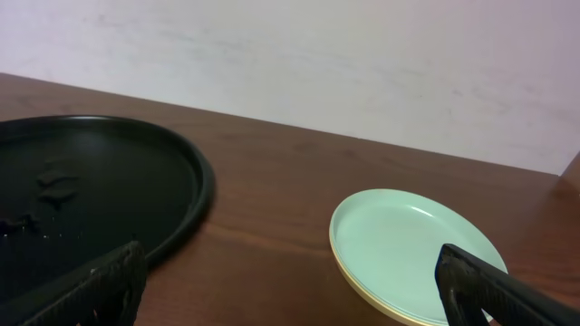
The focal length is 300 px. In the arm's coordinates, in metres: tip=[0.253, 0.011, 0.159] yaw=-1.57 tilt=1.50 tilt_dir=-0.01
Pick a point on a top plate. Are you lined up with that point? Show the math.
Top plate: at (393, 226)
Where the gripper would land, going straight down: below the picture
Offset right in the picture ≈ 0.153 m
Offset up in the picture ≈ 0.222 m
Picture right, in the arm's axes = (cos(yaw), sin(yaw)) = (cos(-1.57), sin(-1.57)) = (0.001, -1.000)
Picture up, in the arm's axes = (-sin(yaw), cos(yaw)) = (1.000, 0.001)
Move = offset right × picture right + offset up × picture up = 0.153 × (0.001, -1.000) + 0.222 × (1.000, 0.001) = (0.222, -0.153) m
Target = tip + move = (0.253, 0.011) + (0.222, -0.153) = (0.475, -0.142) m
Distance to move = √(0.222² + (-0.153)²) = 0.270 m
Lined up (within 0.02 m)? 0.270 ≥ 0.02, so no
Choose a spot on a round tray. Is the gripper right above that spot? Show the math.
Round tray: at (107, 177)
Where the gripper would land, going straight down: below the picture
Offset right in the picture ≈ -0.221 m
Offset up in the picture ≈ 0.256 m
Picture right, in the arm's axes = (cos(yaw), sin(yaw)) = (cos(-1.57), sin(-1.57)) = (0.001, -1.000)
Picture up, in the arm's axes = (-sin(yaw), cos(yaw)) = (1.000, 0.001)
Move = offset right × picture right + offset up × picture up = -0.221 × (0.001, -1.000) + 0.256 × (1.000, 0.001) = (0.256, 0.221) m
Target = tip + move = (0.253, 0.011) + (0.256, 0.221) = (0.509, 0.232) m
Distance to move = √(0.256² + 0.221²) = 0.338 m
Lined up (within 0.02 m)? 0.338 ≥ 0.02, so no
